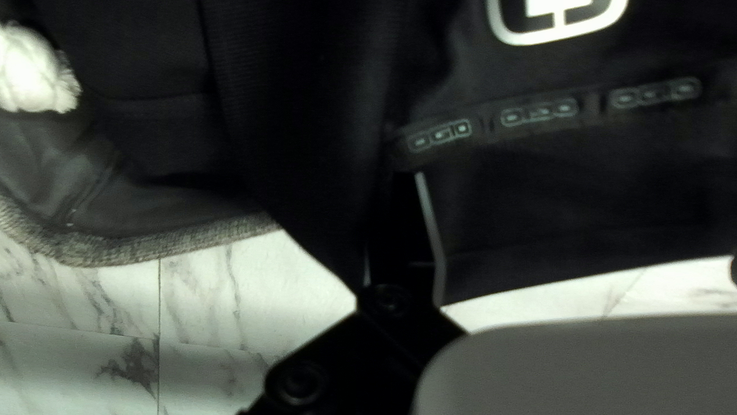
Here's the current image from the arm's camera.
### Depth reading at pixel <225, 147> in inches? Format: JSON
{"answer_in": 7.0}

### depth of pixel <119, 234>
In inches, please. Format: JSON
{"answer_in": 7.6}

### Please report the distance between the lens and pixel <230, 233>. In inches, please. Format: JSON
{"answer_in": 7.4}

### Which object has the greater depth, pixel <389, 295> or pixel <616, 383>? Format: JSON
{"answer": "pixel <389, 295>"}

### Depth of pixel <345, 22> from the viewer in inches? Format: JSON
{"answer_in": 5.5}

